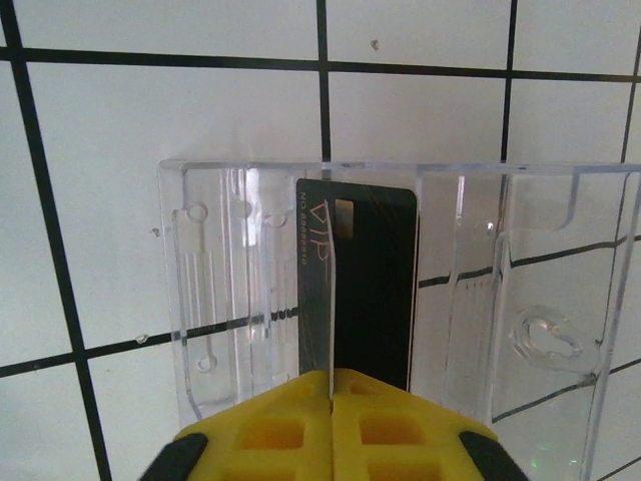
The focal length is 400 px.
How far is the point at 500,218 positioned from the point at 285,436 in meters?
0.178

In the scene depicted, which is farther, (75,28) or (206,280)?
(206,280)

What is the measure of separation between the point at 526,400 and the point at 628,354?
0.347 feet

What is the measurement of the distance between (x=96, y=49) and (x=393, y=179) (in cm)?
12.0

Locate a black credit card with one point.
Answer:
(376, 280)

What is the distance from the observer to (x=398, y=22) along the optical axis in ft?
0.533

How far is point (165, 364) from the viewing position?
0.503ft

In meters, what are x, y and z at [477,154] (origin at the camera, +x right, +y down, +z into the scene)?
(0.077, -0.044, 0.194)

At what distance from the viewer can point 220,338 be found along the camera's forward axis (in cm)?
15.9

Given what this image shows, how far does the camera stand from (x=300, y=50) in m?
0.149

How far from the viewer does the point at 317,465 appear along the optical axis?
0.182ft

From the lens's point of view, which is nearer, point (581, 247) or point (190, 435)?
point (190, 435)

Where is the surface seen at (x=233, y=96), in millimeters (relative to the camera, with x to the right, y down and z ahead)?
(-31, -54, 143)

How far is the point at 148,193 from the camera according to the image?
0.454ft

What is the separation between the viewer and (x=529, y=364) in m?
0.246

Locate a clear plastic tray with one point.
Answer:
[521, 262]

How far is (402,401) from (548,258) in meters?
0.199

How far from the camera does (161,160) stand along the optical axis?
138 millimetres
